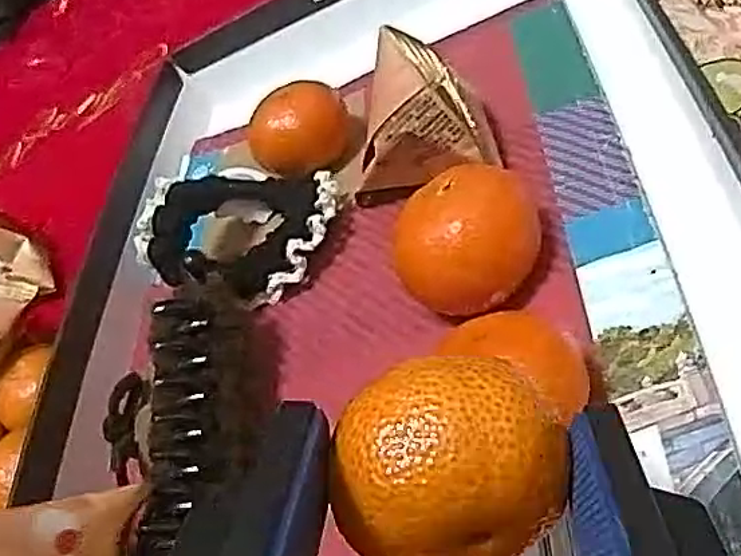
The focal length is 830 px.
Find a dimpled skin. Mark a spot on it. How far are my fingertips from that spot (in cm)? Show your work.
Where the fingertips would meet: at (452, 443), depth ≈ 12.9 cm
Dimpled skin: at (452, 456), depth ≈ 10.8 cm
Forward = object depth - fingertip depth = 10.8 - 12.9 = -2.1 cm
Right of the fingertips ≈ 0.0 cm
Down from the fingertips ≈ -0.4 cm
Straight-line distance = √(forward² + right² + down²) = √((-2.1)² + 0.0² + (-0.4)²) = 2.1 cm
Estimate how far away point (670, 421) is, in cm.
17.0
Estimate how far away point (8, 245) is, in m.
0.349
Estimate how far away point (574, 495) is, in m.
0.112
